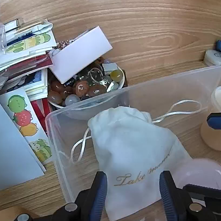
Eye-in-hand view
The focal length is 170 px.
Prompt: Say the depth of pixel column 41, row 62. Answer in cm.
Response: 13.7 cm.

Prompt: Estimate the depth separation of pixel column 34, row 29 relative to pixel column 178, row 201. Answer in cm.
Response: Around 6.6 cm, I think.

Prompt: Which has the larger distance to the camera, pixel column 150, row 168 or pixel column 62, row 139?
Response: Pixel column 62, row 139 is more distant.

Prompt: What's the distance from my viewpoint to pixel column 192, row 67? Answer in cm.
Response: Somewhere near 32.6 cm.

